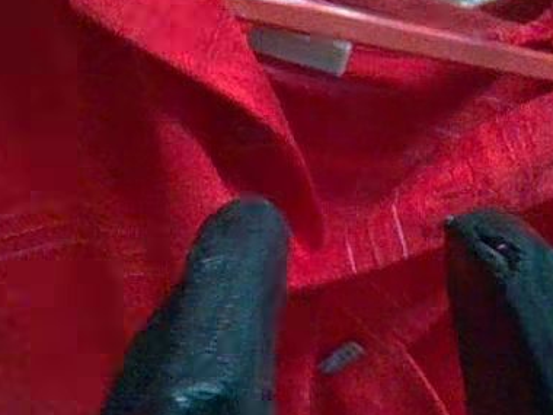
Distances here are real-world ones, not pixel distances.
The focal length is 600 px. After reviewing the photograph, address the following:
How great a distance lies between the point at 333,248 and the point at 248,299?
0.299 feet

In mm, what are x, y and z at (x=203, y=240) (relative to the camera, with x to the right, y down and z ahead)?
(-10, 5, 82)

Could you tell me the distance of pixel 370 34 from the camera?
156 mm

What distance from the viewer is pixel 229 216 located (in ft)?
0.297

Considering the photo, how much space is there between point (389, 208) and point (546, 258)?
0.083 m

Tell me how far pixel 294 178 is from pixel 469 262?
0.265 ft

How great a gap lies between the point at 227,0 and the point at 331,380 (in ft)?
0.357

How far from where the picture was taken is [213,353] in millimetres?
64

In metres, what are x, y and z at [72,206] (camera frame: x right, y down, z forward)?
(-0.054, 0.000, 0.161)

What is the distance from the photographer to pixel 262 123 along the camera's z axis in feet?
0.488

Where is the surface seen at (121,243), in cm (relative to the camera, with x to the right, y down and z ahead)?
(-4.1, 1.0, 16.0)

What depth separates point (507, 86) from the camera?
0.542ft

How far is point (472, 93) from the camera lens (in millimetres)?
167

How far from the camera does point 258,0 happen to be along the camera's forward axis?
0.136 metres

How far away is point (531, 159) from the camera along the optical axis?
15.7 centimetres

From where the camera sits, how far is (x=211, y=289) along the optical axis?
7.1 cm

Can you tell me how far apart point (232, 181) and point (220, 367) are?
0.311ft

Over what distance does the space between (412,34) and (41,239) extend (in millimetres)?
116
